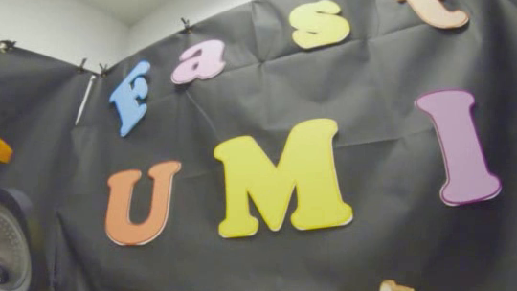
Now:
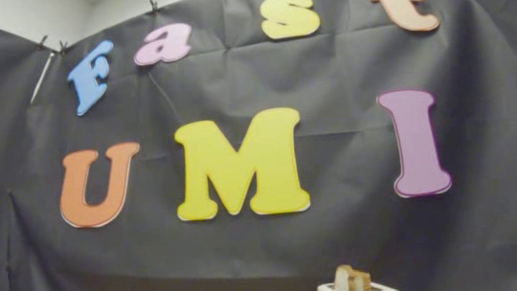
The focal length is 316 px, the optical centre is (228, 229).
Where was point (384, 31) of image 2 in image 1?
[415, 31]
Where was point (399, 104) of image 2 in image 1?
[439, 106]
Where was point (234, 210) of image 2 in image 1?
[274, 225]
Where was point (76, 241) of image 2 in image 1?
[120, 259]
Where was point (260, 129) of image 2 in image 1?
[299, 142]
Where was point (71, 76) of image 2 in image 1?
[112, 97]
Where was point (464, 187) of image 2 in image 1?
[514, 190]
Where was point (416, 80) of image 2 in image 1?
[454, 80]
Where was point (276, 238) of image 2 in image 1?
[318, 254]
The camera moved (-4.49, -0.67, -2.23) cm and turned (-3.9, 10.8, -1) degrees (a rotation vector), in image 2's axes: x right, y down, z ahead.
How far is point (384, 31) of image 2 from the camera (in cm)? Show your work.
Match in image 1: (415, 31)
Lens distortion: too large to triangulate
Depth ~ 68.6 cm
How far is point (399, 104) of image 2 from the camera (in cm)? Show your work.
Match in image 1: (439, 106)
Lens distortion: too large to triangulate
Depth ~ 68.2 cm
